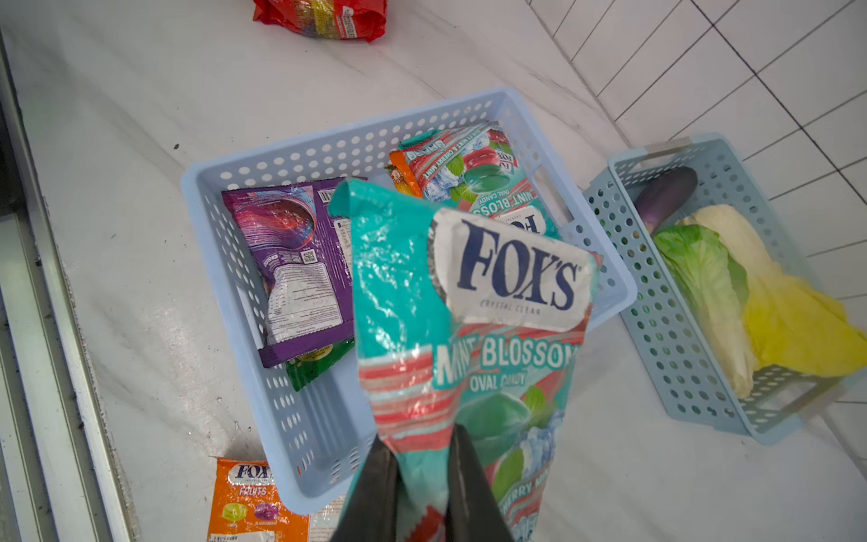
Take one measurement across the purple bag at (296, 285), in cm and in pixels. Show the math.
Physical size ≈ 14.9 cm
Opposite edges: (283, 186), (305, 353)
Apparent size = √((305 − 283)² + (353 − 186)²) = 168 px
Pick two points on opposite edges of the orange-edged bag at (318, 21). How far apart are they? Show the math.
Physical size ≈ 16.8 cm
Opposite edges: (259, 21), (385, 21)
Apparent size = 385 − 259 = 126 px
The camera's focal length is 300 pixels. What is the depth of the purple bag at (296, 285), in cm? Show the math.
Distance from the camera = focal length × physical size ÷ apparent size = 300 × 14.9 ÷ 168 = 26.6 cm
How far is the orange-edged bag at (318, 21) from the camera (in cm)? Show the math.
Distance from the camera = focal length × physical size ÷ apparent size = 300 × 16.8 ÷ 126 = 40.0 cm
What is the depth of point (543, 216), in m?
0.329
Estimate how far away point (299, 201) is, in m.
0.288
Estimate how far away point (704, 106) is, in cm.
41.8
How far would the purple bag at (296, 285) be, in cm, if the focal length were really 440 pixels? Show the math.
Distance from the camera = focal length × physical size ÷ apparent size = 440 × 14.9 ÷ 168 = 39.0 cm
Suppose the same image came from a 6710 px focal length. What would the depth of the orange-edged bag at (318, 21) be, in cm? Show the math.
Distance from the camera = focal length × physical size ÷ apparent size = 6710 × 16.8 ÷ 126 = 894.7 cm
